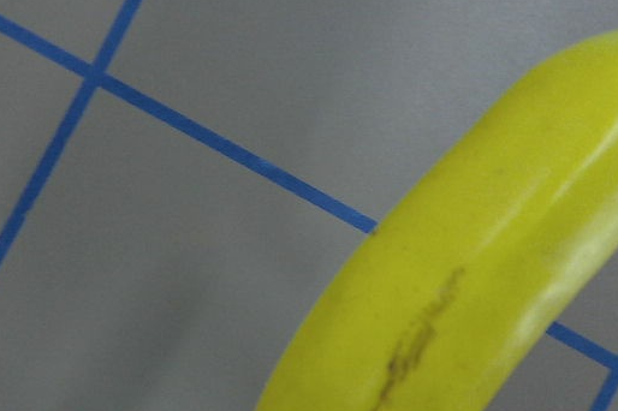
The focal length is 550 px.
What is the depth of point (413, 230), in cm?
11.0
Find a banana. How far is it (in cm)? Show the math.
Location: (462, 278)
Endpoints: (379, 224), (532, 344)
Apparent size = √((532 − 379)² + (344 − 224)²) = 194 px
Actual size ≈ 3.7 cm
Depth = focal length × actual size ÷ apparent size = 550 × 3.7 ÷ 194 = 10.5 cm
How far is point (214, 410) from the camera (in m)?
0.365
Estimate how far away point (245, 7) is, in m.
0.366
